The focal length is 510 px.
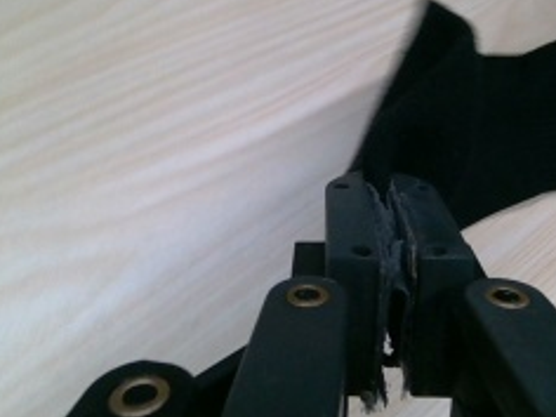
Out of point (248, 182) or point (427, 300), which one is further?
point (248, 182)

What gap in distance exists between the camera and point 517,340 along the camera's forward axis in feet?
0.194

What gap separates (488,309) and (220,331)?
118 mm

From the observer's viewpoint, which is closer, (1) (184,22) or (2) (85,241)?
(2) (85,241)

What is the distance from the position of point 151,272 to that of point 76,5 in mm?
136

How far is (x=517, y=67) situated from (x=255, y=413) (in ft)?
0.799

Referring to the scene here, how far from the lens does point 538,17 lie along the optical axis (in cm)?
27.7

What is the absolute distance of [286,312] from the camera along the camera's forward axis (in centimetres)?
6.8

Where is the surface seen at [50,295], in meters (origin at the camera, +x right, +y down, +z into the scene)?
(-0.071, 0.027, 0.171)

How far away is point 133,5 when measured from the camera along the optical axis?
24.1cm

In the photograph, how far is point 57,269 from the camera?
17.6 centimetres

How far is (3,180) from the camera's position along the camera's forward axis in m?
0.190

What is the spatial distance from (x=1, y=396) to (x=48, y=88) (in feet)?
0.383

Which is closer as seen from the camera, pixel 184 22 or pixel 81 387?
pixel 81 387

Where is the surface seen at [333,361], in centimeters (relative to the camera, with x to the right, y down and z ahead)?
(0.6, 1.7, 5.9)

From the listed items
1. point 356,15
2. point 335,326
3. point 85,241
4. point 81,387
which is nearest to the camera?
point 335,326

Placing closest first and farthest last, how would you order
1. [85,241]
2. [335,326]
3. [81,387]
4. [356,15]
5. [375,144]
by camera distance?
[335,326] < [375,144] < [81,387] < [85,241] < [356,15]

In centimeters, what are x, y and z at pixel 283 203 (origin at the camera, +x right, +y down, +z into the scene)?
(0.3, -0.2, 19.6)

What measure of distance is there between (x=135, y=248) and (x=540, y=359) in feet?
0.486

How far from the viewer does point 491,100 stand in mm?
230

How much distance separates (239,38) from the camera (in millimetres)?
238

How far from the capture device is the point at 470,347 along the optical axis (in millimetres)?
66

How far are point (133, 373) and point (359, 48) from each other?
0.701ft
